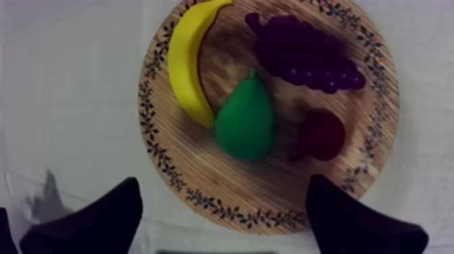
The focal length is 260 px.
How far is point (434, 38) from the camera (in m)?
0.220
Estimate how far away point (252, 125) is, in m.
0.240
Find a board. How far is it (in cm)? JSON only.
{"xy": [270, 184], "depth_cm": 29.0}
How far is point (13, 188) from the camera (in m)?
0.484
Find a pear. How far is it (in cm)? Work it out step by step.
Pixel: (244, 123)
Edges: (227, 152), (269, 96)
Size in pixels = sqrt((269 - 227)^2 + (152 - 96)^2) = 70 px
Actual size ≈ 6.7 cm
Distance = focal length * actual size / size in pixels = 260 * 6.7 / 70 = 24.9 cm
